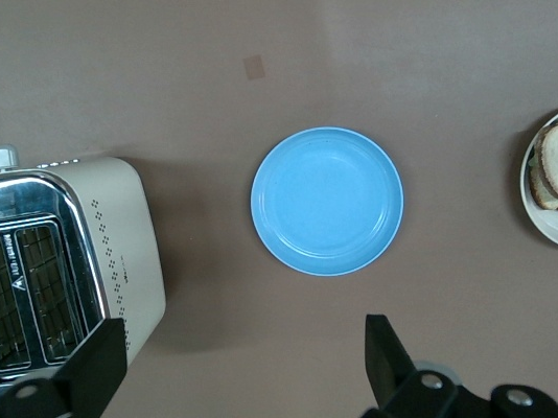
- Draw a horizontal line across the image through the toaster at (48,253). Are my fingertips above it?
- No.
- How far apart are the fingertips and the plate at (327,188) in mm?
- Right now, the plate at (327,188) is 391 mm from the gripper tips.
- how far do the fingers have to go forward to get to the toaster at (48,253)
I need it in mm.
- The approach depth from the fingertips to the toaster at (48,253) is about 248 mm.
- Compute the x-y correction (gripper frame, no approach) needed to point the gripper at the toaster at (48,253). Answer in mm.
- To line the gripper up with the toaster at (48,253) in its own frame, it should move 223 mm left and 44 mm down.
